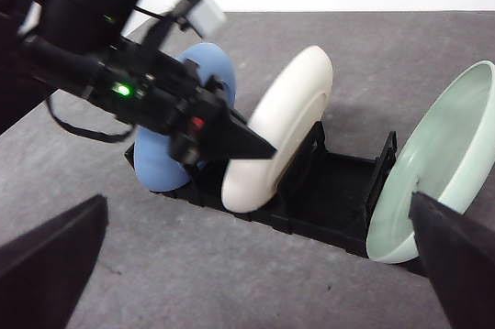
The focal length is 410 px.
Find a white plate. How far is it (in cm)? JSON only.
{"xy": [293, 104], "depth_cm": 37.6}
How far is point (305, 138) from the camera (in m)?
0.48
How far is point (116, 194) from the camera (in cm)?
61.8
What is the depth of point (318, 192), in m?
0.50
